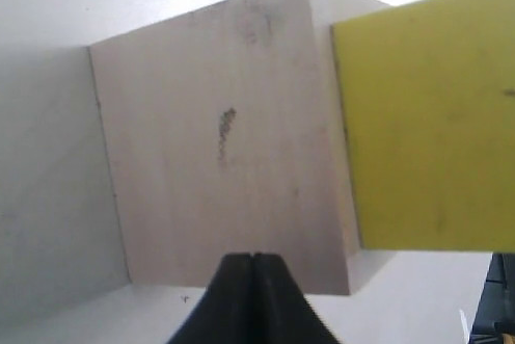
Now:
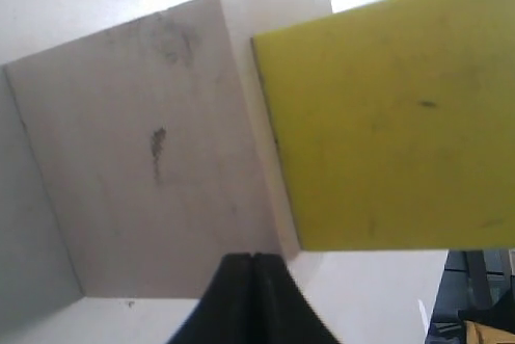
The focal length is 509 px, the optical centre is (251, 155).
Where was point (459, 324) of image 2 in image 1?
[495, 337]
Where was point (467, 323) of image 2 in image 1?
[505, 336]
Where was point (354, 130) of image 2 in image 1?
[431, 118]
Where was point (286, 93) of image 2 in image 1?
[361, 79]
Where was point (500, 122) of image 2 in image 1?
out of view
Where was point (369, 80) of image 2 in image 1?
[450, 68]
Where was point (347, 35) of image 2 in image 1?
[430, 22]
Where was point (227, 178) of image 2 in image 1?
[298, 161]
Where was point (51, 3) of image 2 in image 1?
out of view
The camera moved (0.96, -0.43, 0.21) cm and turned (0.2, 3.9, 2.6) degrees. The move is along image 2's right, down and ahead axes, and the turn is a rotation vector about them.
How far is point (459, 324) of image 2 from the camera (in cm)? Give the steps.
Same point in image 1: (495, 337)
Lens distortion: small
Corrected for the turn = (495, 337) rotated by (-0.2, -3.9, -2.6) degrees = (462, 323)
Shift in x = 462 - 459 = 3 px, too small to triangulate
Depth by eye ≈ 147.8 cm
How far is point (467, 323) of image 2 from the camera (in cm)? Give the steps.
Same point in image 1: (505, 336)
Lens distortion: small
Corrected for the turn = (505, 336) rotated by (-0.2, -3.9, -2.6) degrees = (471, 322)
Shift in x = 471 - 467 = 4 px, too small to triangulate
Depth by eye ≈ 144.8 cm
